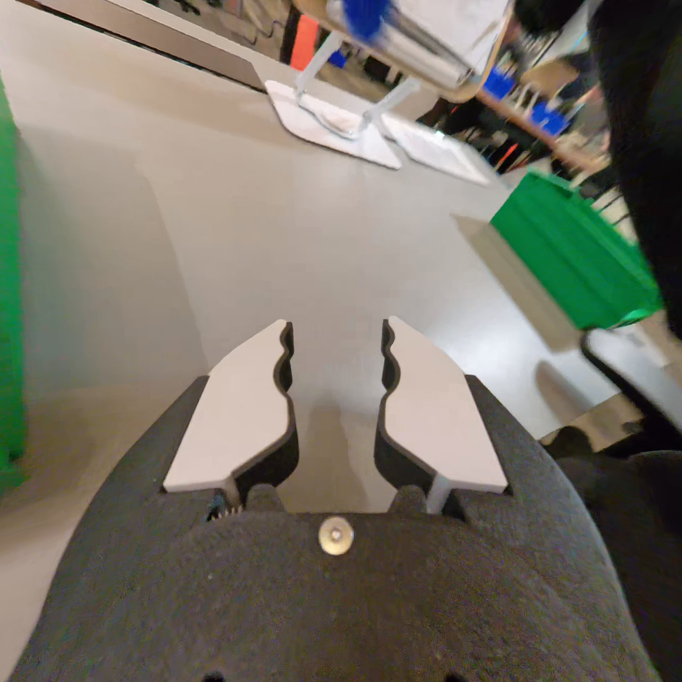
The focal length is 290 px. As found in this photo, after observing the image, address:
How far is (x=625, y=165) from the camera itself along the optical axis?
143 millimetres

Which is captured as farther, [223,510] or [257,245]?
[257,245]

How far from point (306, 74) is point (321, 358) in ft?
1.492

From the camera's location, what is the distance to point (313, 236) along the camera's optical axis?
30.2 centimetres

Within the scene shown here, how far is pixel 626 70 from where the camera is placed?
0.104 metres

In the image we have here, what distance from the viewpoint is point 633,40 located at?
8.8cm

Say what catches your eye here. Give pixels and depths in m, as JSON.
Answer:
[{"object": "green bin", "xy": [575, 258], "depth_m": 0.461}]

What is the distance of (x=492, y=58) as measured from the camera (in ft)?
1.378

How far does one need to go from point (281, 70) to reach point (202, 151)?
15.47 inches

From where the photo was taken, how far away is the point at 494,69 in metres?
1.913

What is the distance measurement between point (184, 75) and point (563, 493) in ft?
1.790

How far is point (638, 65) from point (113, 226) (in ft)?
0.929

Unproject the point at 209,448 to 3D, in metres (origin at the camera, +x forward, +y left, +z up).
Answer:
(0.069, 0.032, -0.026)

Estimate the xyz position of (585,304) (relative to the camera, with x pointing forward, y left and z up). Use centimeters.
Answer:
(46.0, -39.3, 5.9)

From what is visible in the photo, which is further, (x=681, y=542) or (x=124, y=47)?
(x=124, y=47)

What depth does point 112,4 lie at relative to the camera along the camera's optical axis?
15.33 inches

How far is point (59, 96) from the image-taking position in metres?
0.253
